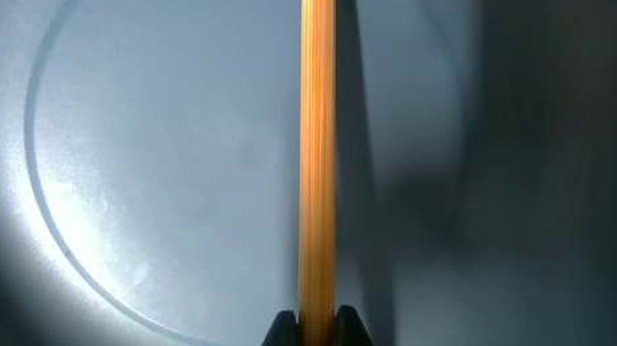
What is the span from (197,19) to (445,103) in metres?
0.067

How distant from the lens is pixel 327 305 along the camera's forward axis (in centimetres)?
8.6

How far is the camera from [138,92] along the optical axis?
0.363 ft

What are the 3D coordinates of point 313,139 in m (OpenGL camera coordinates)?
(0.001, 0.007, -0.090)

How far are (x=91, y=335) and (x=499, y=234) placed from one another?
114 millimetres

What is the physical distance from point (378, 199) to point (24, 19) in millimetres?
99

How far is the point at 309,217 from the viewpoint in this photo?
0.090 metres

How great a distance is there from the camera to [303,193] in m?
0.091

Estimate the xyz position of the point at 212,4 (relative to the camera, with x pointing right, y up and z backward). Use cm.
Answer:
(-2.4, 4.2, -10.8)

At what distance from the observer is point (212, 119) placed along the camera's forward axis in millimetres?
113

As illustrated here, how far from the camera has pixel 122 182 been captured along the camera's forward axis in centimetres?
11.4

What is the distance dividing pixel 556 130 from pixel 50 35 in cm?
12.8

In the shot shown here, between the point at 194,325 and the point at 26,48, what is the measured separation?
8.4 centimetres

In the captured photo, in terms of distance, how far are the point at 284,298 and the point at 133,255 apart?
0.142 ft

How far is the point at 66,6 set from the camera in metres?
0.106

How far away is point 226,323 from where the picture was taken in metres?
0.122

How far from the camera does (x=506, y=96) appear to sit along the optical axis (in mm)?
114

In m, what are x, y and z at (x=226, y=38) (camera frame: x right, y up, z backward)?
(-0.021, 0.034, -0.110)
